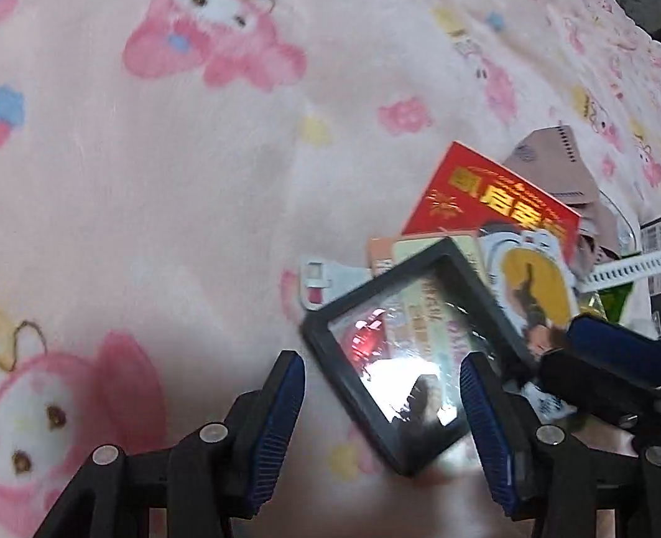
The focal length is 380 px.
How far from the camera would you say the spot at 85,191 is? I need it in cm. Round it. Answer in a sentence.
The spot at 85,191 is at a depth of 10 centimeters.
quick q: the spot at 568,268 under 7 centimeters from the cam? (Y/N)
N
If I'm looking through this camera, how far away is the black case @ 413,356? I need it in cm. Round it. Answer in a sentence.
The z-distance from the camera to the black case @ 413,356 is 14 centimeters.
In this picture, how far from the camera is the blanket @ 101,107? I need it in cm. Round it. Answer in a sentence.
As far as I can tell, the blanket @ 101,107 is 11 centimeters from the camera.
